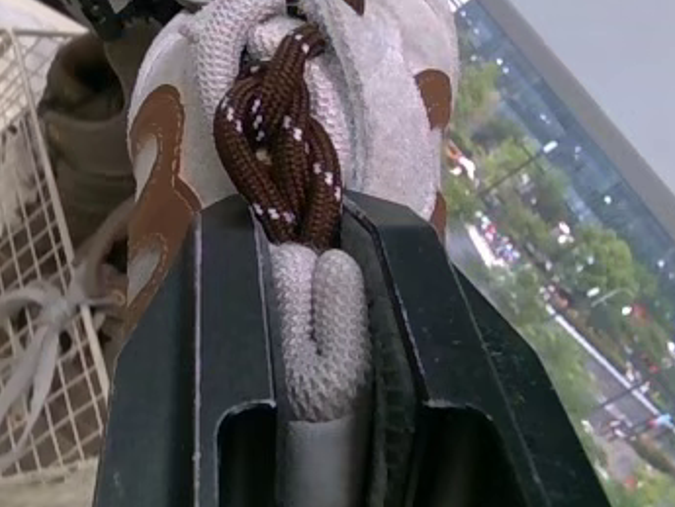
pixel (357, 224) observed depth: 0.082 metres
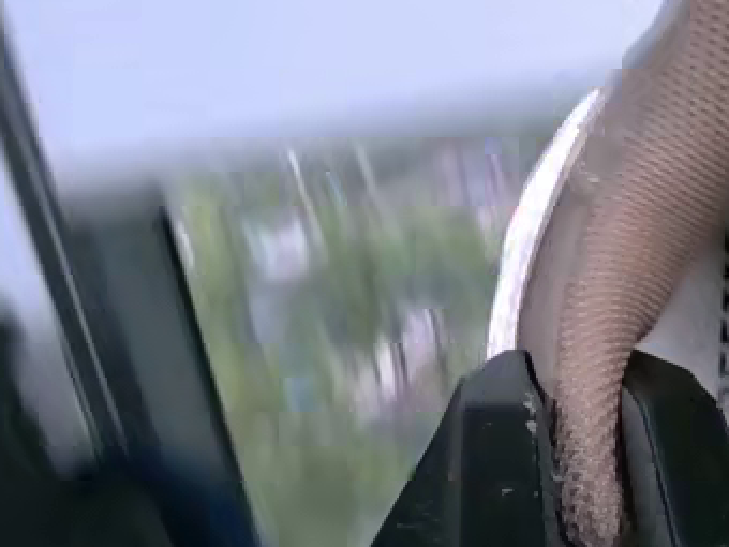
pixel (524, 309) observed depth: 0.087 metres
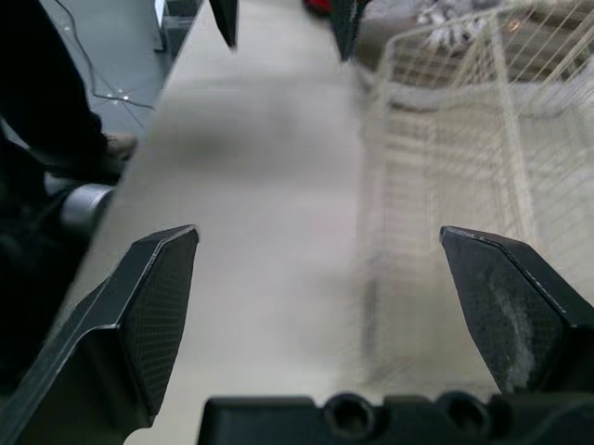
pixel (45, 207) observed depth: 0.417 metres
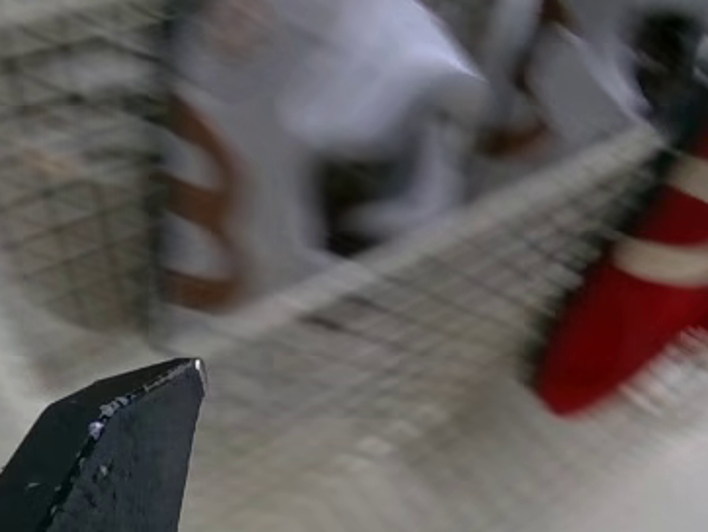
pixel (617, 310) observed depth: 0.240 metres
